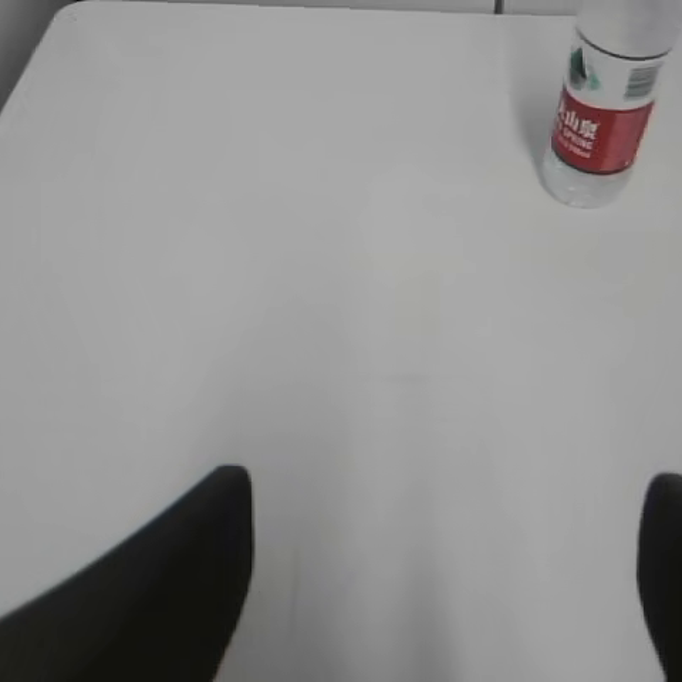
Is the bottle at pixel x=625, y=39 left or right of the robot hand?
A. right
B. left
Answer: A
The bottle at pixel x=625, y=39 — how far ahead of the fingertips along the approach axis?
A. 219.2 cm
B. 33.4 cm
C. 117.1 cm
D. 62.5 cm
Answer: B
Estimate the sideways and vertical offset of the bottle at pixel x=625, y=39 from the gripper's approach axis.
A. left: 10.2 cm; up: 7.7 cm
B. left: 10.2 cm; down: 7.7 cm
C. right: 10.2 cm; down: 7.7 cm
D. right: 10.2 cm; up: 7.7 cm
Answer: D
